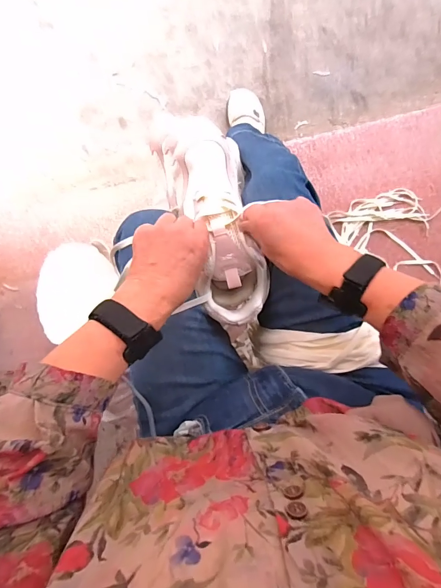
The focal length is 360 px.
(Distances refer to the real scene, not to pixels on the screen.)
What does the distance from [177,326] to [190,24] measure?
845 millimetres

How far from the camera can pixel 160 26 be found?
0.895 meters

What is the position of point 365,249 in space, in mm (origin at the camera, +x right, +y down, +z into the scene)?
(352, -108, 848)

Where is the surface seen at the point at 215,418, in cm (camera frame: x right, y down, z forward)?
(-0.5, 12.4, 36.4)

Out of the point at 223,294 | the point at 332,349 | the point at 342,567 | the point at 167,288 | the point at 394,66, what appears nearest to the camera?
the point at 342,567

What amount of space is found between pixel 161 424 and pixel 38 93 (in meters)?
0.925

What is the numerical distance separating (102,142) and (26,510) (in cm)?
87.3

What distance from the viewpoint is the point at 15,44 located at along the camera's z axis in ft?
3.032

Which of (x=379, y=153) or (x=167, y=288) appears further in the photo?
(x=379, y=153)

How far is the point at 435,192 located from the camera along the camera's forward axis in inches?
32.80

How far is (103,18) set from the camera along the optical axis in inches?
36.14

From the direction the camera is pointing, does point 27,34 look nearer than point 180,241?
No

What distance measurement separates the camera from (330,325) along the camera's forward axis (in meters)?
0.427

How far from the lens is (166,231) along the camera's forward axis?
1.162ft

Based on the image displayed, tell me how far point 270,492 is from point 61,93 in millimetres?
1041

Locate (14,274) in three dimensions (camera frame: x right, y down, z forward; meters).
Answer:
(-0.525, -0.050, 0.928)

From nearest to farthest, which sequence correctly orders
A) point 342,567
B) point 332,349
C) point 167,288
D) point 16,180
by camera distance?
1. point 342,567
2. point 167,288
3. point 332,349
4. point 16,180

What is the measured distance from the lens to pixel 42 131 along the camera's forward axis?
92.3cm

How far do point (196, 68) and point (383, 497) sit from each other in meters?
0.969

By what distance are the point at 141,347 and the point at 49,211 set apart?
0.737m

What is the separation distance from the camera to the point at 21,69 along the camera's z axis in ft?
3.033

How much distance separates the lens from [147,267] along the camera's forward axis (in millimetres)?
346
